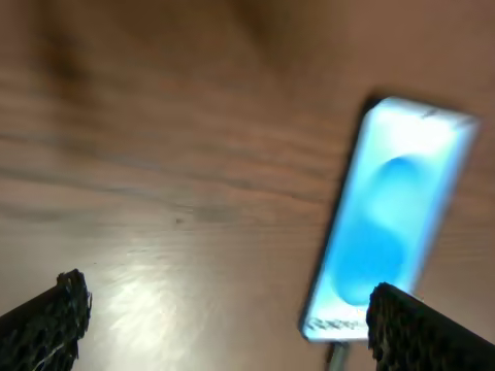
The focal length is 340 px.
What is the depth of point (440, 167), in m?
0.206
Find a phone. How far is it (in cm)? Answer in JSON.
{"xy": [415, 137], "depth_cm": 19.5}
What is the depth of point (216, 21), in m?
0.154
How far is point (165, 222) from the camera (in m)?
0.175
